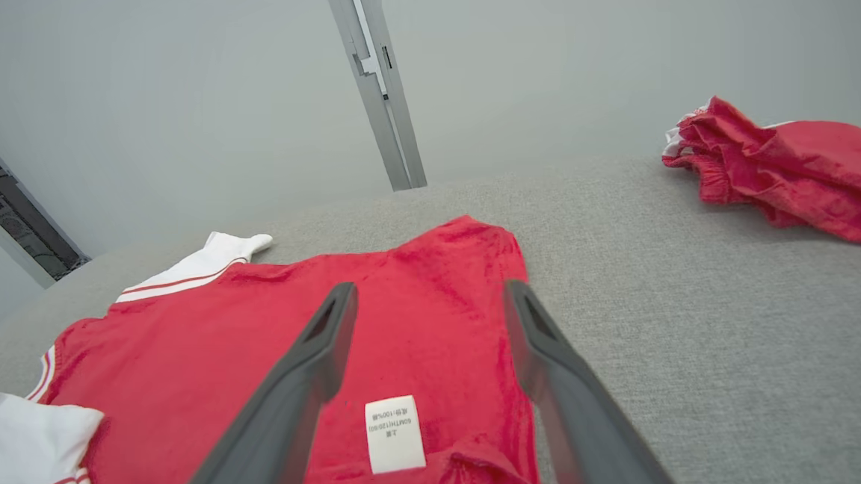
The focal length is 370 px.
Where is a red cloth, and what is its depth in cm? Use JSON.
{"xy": [783, 166], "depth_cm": 22.2}
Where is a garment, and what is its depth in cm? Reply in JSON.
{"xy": [237, 346], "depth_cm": 27.7}
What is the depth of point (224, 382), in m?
0.253
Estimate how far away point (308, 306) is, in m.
0.294
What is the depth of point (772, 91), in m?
0.574
